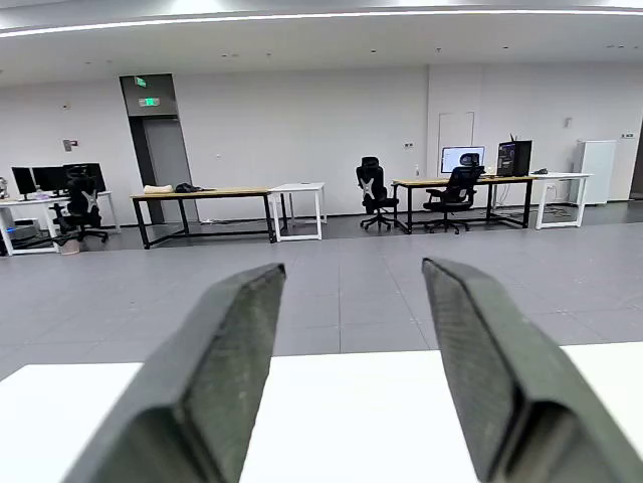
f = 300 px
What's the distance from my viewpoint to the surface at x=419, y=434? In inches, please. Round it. 12in.
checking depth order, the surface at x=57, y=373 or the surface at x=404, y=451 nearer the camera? The surface at x=404, y=451.
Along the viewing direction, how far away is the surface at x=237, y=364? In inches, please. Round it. 3in.
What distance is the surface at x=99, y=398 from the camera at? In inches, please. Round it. 14in.
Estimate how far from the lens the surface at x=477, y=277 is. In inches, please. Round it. 3in.
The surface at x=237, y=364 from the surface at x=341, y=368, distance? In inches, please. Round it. 15in.
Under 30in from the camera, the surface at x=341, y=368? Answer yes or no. Yes.
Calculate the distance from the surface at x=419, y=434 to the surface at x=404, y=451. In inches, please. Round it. 1in.
